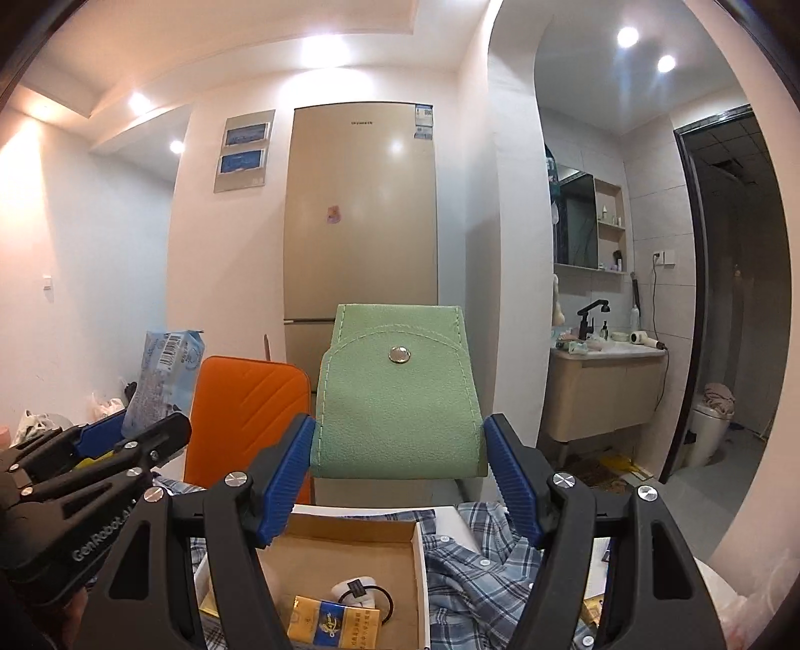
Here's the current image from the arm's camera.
In this image, which is closer: the blue plaid shirt @ (480, 575) or the green snap-button pouch @ (398, 400)? -> The green snap-button pouch.
Measure the width of the green snap-button pouch @ (398, 400) from the image. Measure in centimeters. -> 6.6 cm.
